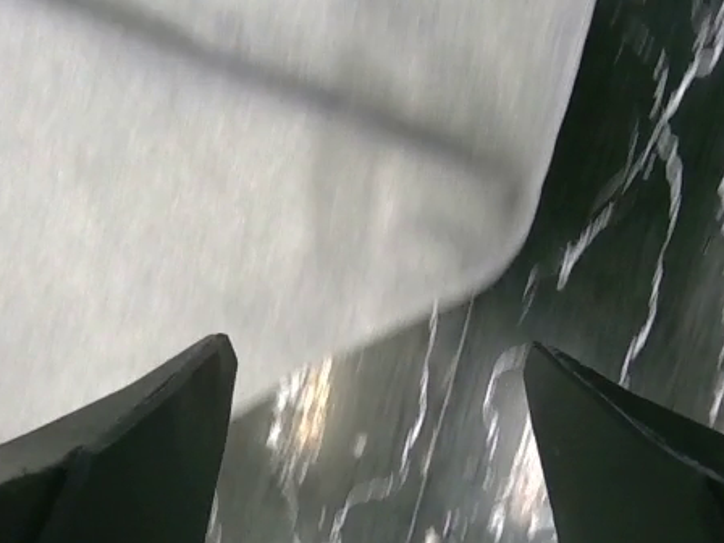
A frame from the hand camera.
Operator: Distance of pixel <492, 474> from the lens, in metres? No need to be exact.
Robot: Approximately 0.23 m.
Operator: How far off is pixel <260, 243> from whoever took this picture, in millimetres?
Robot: It's roughly 246 mm from the lens.
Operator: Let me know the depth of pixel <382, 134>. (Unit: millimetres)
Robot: About 222 mm from the camera.
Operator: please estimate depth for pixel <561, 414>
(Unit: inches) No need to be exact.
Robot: That's 5 in.
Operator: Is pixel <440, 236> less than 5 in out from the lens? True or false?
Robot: False.
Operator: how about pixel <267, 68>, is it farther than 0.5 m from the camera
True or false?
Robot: False.
